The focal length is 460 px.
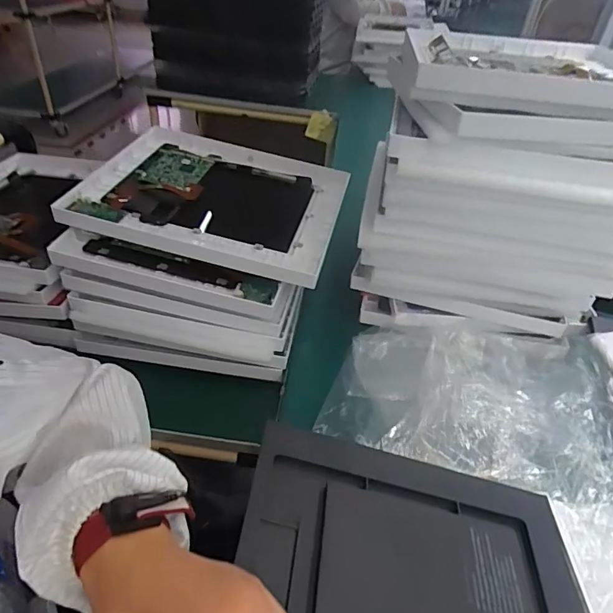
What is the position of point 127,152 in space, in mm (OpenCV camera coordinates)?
(-245, -211, 631)

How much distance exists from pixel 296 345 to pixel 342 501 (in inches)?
9.26

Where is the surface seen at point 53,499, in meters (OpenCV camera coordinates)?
(-0.143, 0.109, 0.260)

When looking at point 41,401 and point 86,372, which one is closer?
point 41,401

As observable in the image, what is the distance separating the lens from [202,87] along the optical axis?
144.8cm

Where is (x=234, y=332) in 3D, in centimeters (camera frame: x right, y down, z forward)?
(-8.0, 2.9, 51.5)

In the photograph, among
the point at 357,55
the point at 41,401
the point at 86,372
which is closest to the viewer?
the point at 41,401

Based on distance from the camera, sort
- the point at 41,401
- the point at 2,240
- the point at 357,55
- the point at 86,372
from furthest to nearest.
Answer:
the point at 357,55 → the point at 2,240 → the point at 86,372 → the point at 41,401

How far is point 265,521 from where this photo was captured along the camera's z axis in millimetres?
323

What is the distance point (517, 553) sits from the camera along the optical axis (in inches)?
13.60

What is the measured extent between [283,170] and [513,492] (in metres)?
0.494

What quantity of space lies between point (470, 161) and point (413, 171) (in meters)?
0.047

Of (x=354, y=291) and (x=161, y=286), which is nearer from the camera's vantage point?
(x=161, y=286)

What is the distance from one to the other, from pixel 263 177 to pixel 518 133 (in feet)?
1.191

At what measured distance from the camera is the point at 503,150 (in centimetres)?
38.6

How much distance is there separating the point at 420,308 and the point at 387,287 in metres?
0.054

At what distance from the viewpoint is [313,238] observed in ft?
1.868

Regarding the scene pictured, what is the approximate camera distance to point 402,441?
42.4 centimetres

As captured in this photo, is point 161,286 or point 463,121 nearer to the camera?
point 463,121

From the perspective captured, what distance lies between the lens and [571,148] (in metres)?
0.386

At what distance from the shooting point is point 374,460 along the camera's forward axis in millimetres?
370

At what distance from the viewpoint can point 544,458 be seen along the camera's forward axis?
1.379ft

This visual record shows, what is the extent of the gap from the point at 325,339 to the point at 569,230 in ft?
0.924
